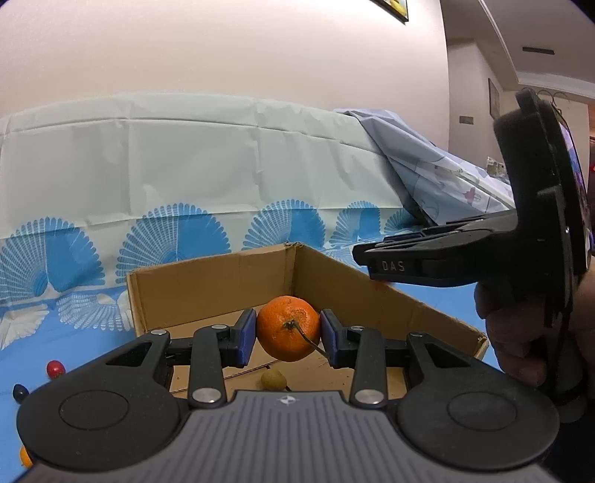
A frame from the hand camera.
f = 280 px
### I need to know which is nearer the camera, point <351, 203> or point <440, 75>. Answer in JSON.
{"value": "point <351, 203>"}

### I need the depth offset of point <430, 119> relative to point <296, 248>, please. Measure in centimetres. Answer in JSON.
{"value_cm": 99.9}

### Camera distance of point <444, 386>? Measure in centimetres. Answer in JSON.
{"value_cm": 5.8}

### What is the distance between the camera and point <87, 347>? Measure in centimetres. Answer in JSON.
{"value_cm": 33.5}

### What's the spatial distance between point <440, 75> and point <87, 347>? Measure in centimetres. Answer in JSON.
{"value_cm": 229.8}

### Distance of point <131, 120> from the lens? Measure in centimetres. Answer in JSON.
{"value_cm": 48.1}

